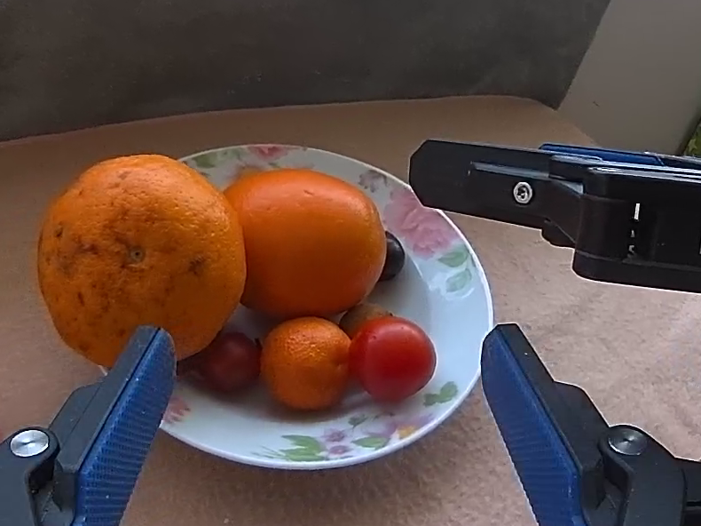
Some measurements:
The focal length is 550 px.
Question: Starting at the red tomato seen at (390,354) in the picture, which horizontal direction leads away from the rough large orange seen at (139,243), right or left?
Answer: right

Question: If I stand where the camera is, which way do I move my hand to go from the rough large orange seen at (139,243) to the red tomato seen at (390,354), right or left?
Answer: right

